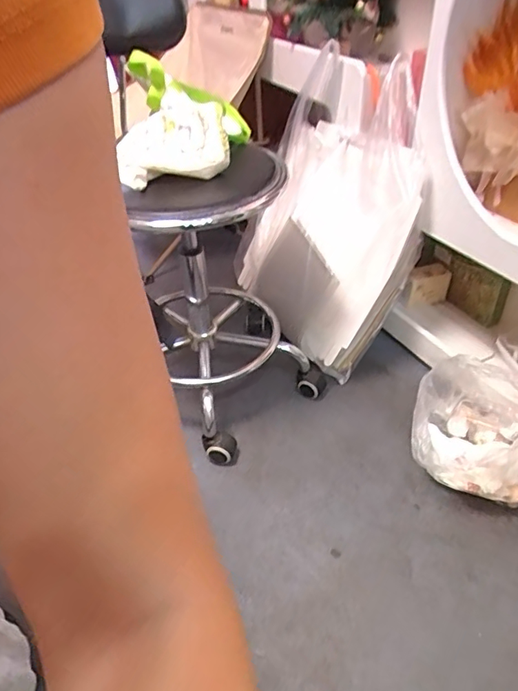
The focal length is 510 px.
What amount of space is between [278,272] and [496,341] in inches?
21.25

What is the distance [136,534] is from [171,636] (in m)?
0.03

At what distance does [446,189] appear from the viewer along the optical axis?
0.94m

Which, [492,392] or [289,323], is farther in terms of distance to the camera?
[289,323]

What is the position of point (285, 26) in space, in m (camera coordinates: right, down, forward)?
(0.074, -0.887, 1.412)

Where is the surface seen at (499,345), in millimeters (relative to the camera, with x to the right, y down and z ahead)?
(550, -1, 1159)

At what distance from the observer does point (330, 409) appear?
3.744 feet

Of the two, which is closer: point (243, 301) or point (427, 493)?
point (427, 493)

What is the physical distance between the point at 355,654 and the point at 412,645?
8.8 centimetres

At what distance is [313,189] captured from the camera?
4.298ft

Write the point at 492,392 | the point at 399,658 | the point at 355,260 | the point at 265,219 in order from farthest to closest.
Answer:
the point at 265,219, the point at 355,260, the point at 492,392, the point at 399,658

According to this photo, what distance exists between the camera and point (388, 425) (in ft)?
3.49

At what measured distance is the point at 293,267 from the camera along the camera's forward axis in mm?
1215

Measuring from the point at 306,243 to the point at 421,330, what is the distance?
0.34 meters

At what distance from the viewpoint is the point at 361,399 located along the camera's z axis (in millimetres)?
1138

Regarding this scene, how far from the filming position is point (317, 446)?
106.4cm

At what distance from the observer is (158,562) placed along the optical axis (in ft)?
0.51

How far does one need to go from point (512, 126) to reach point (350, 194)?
15.54 inches

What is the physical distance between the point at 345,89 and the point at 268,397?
728mm

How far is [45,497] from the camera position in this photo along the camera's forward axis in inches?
5.51

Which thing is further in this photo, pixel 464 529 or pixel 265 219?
pixel 265 219

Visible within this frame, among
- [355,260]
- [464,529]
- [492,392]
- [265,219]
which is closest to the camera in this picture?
[464,529]

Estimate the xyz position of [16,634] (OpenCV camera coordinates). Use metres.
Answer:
(-0.341, 0.406, 0.715)
